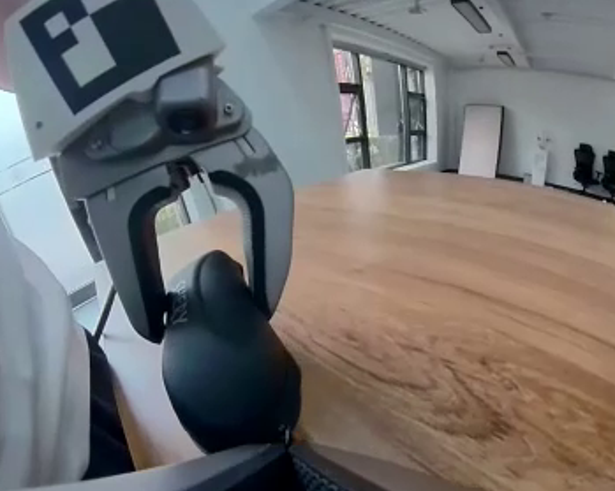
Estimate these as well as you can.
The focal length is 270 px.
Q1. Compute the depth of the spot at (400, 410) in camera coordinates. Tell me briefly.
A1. 13.2 cm or so.

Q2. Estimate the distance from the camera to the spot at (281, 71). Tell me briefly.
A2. Close to 278.1 cm.

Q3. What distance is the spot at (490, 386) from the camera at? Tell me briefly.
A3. Depth: 13.6 cm.

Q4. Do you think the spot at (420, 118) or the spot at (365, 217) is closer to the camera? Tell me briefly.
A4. The spot at (365, 217), I think.

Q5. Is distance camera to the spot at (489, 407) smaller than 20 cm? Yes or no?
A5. yes

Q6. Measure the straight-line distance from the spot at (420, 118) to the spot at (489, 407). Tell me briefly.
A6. 580.1 cm

